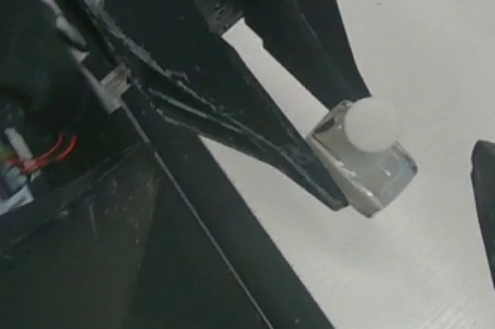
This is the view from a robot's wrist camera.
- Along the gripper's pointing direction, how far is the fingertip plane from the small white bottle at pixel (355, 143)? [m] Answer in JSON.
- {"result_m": 0.006}
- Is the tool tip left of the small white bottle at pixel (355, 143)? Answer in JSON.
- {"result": true}
